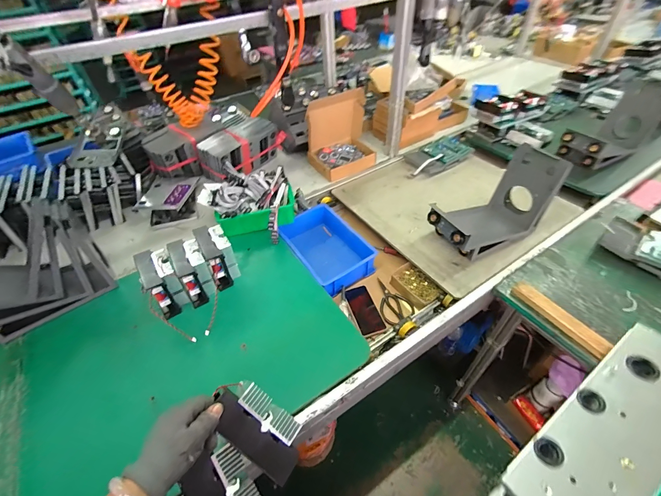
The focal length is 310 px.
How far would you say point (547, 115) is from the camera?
1.383m

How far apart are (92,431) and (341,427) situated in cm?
86.8

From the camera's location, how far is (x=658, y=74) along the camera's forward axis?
1646 mm

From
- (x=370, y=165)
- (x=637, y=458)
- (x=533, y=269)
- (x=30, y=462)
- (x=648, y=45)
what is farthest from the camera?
(x=648, y=45)

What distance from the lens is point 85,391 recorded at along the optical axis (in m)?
0.682

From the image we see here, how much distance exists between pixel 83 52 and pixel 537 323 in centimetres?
111.6

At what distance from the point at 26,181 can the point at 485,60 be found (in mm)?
2488

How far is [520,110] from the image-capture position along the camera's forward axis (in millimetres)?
1262

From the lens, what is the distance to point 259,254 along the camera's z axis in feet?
3.096

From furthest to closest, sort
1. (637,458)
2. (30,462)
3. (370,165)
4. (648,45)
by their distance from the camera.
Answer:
(648,45)
(370,165)
(30,462)
(637,458)

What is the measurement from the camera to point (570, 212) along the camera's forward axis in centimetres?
96.5

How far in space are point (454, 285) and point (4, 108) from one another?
2.610 m

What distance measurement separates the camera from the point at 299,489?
3.582 ft

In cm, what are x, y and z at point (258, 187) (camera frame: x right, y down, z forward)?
(-23.1, -19.6, 100.3)

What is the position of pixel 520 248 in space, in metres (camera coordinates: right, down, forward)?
(0.543, 0.002, 0.891)

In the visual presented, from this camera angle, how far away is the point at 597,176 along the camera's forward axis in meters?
1.082

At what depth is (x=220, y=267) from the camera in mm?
809

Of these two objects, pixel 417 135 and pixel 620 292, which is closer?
pixel 620 292

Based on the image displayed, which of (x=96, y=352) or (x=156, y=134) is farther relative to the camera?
(x=156, y=134)

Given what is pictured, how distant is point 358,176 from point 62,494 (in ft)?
3.658

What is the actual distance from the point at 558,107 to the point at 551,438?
1.586 m

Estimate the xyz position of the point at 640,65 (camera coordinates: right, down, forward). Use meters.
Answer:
(1.594, -0.937, 1.603)

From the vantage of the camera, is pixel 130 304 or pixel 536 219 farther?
pixel 536 219
